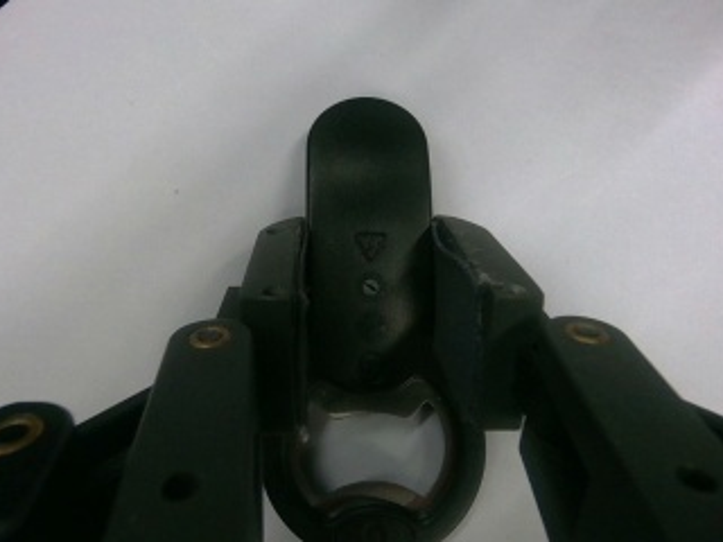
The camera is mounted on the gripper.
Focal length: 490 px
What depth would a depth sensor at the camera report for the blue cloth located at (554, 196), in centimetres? There isn't a blue cloth in this view.
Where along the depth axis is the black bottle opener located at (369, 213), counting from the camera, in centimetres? 9.4 centimeters
